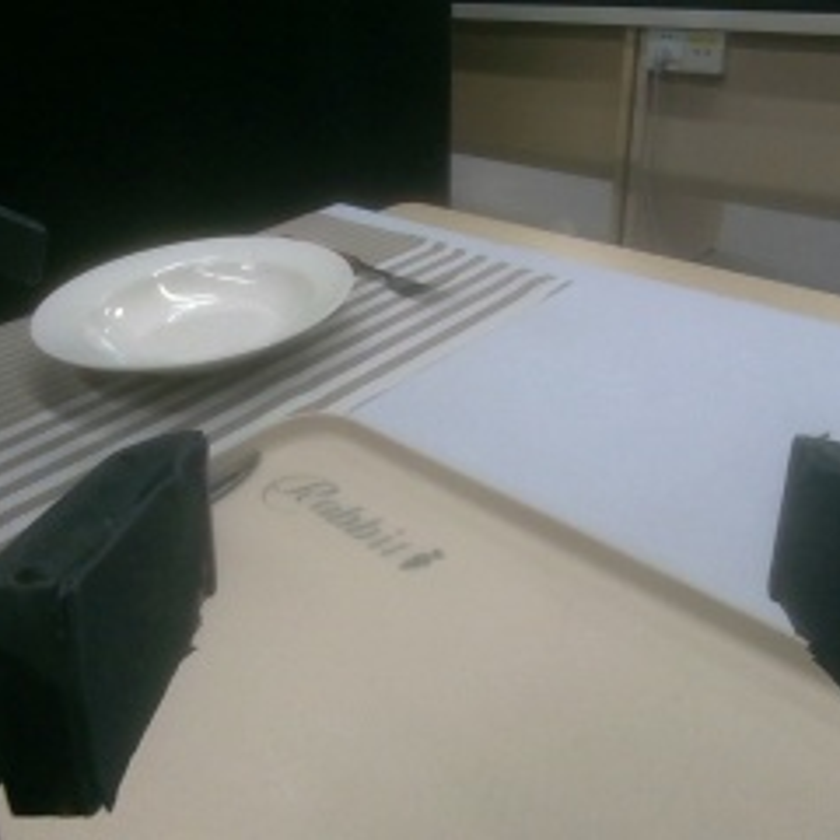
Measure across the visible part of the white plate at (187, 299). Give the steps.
Real size ≈ 21.1 cm
Opposite edges: (28, 324), (352, 288)
Size in the image = √((352 - 28)² + (324 - 288)²) = 326 px
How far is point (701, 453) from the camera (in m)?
0.393
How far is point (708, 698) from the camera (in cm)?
26.4
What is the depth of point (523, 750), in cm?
25.3
